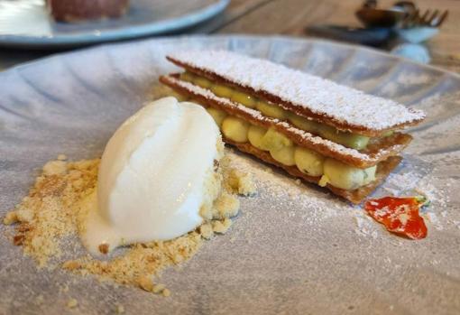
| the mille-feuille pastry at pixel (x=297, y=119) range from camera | 10.9 in |
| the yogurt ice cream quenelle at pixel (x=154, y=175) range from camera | 9.6 in |
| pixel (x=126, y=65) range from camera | 14.3 in |
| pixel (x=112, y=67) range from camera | 14.1 in |
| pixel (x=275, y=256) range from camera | 9.3 in |
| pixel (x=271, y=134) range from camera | 11.0 in |
